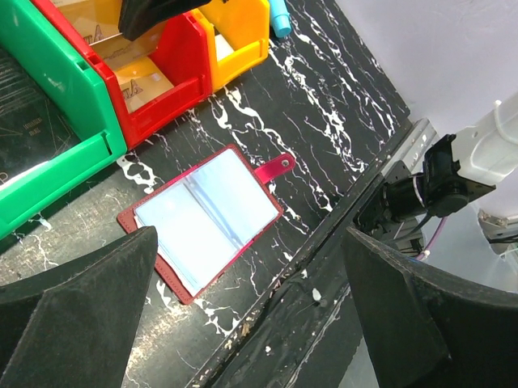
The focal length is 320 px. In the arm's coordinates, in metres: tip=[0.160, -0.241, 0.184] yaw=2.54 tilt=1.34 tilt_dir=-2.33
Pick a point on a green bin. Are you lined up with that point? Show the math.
Green bin: pixel (29, 38)
Spot straight below the gripper: (145, 281)
Error right in the image ≈ -0.126 m
Error up in the image ≈ 0.155 m
Image right, in the arm's axes = (cos(yaw), sin(yaw)) = (cos(2.54), sin(2.54)) = (-0.824, 0.566)
Image up, in the arm's axes = (-sin(yaw), cos(yaw)) = (-0.566, -0.824)
Move = error right * image right + error up * image up = -0.126 * (-0.824, 0.566) + 0.155 * (-0.566, -0.824) = (0.016, -0.199) m
Target = tip + move = (0.160, -0.241) + (0.016, -0.199) = (0.176, -0.440) m
Length of the move = sqrt(0.016^2 + (-0.199)^2) = 0.200 m
Lined up (within 0.02 m)? 0.200 >= 0.02, so no
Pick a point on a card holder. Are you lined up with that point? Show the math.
Card holder: pixel (223, 194)
Spot straight below the gripper: (145, 281)
Error right in the image ≈ 0.067 m
Error up in the image ≈ 0.095 m
Image right, in the arm's axes = (cos(yaw), sin(yaw)) = (cos(2.54), sin(2.54)) = (-0.824, 0.566)
Image up, in the arm's axes = (-sin(yaw), cos(yaw)) = (-0.566, -0.824)
Move = error right * image right + error up * image up = 0.067 * (-0.824, 0.566) + 0.095 * (-0.566, -0.824) = (-0.109, -0.040) m
Target = tip + move = (0.160, -0.241) + (-0.109, -0.040) = (0.051, -0.281) m
Length of the move = sqrt((-0.109)^2 + (-0.040)^2) = 0.116 m
Lined up (within 0.02 m)? 0.116 >= 0.02, so no
